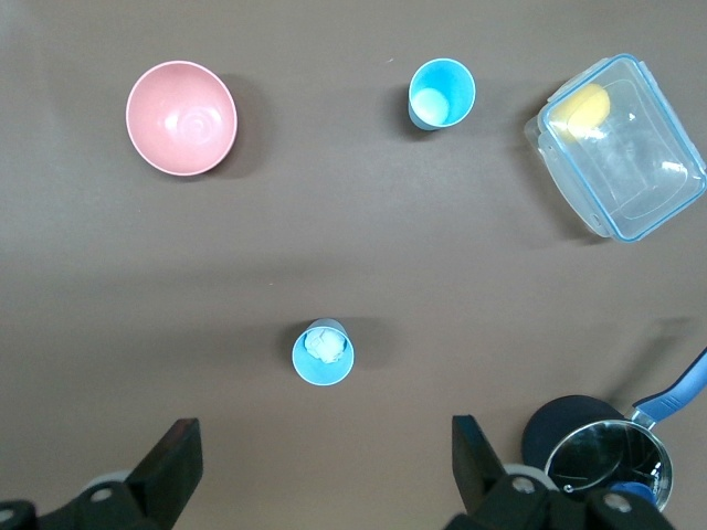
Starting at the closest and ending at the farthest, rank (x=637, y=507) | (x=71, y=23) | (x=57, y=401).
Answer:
(x=637, y=507) < (x=71, y=23) < (x=57, y=401)

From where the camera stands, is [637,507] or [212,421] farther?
[212,421]

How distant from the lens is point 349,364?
21.67 inches

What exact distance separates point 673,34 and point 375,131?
1.346ft

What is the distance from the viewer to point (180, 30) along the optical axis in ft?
1.802

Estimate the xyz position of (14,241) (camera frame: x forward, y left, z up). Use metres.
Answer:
(0.583, 0.470, 0.035)

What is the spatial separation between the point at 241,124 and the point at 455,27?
0.308 m

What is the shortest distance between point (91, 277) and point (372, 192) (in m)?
0.409

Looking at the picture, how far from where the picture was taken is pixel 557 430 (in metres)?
0.563

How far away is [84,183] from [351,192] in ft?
1.189

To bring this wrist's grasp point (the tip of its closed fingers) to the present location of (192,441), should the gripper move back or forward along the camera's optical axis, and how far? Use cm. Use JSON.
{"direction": "back", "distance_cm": 2.1}

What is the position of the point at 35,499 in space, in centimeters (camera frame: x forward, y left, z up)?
(63.5, 47.8, -34.8)

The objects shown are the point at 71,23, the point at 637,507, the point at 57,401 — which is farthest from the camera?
the point at 57,401

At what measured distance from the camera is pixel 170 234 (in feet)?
1.917

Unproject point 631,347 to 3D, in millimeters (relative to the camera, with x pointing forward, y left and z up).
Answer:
(614, -399, -117)

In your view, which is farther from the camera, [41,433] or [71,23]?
[41,433]

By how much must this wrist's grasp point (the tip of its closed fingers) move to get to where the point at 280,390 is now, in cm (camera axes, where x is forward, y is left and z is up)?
(45.3, 9.9, -11.9)

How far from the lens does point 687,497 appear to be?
0.644 m

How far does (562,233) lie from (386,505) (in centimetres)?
47.7

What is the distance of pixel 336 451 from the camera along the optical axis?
0.630 m

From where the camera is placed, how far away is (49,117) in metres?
0.562

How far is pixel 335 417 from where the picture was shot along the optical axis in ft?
2.045

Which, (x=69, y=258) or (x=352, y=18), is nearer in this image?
(x=352, y=18)

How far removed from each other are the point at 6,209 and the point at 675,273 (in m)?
0.934

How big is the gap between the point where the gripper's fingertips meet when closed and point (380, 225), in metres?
0.440

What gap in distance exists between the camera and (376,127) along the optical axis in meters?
0.569

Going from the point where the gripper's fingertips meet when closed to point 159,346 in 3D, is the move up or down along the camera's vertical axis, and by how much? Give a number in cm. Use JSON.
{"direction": "down", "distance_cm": 5.3}
